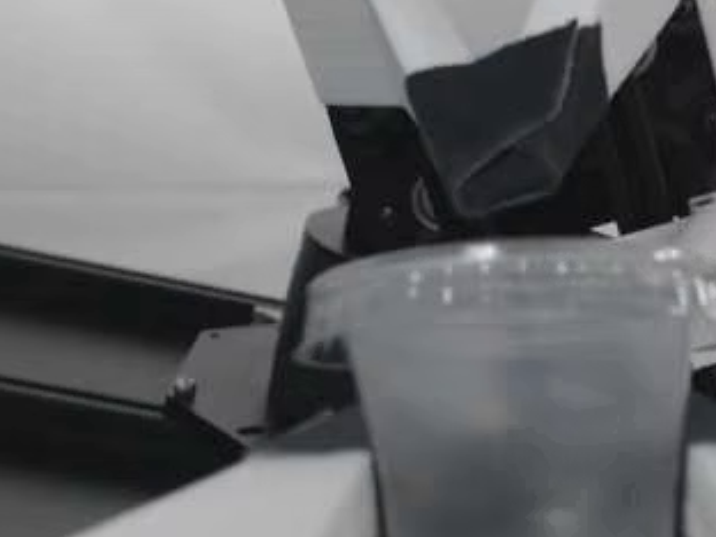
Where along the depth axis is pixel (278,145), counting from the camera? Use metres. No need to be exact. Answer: 0.91
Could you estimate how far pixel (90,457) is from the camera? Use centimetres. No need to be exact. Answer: 58
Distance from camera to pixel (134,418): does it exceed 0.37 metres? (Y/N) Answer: Y
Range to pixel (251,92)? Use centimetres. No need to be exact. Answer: 89
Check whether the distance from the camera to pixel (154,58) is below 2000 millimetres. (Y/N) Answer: Y
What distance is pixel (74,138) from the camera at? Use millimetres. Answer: 885
